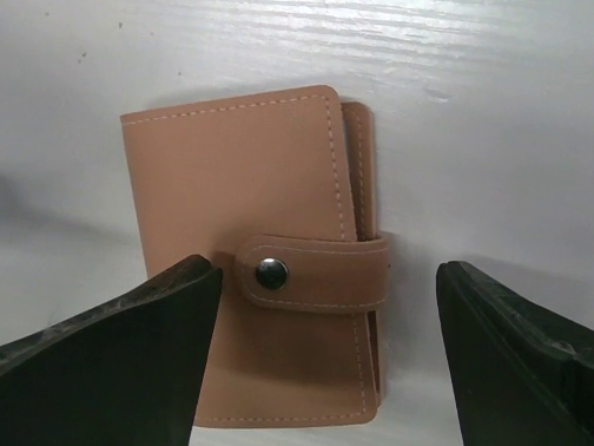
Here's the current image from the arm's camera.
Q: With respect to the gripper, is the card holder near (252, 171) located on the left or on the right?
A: left
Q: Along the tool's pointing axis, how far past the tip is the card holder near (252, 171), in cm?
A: 2.2
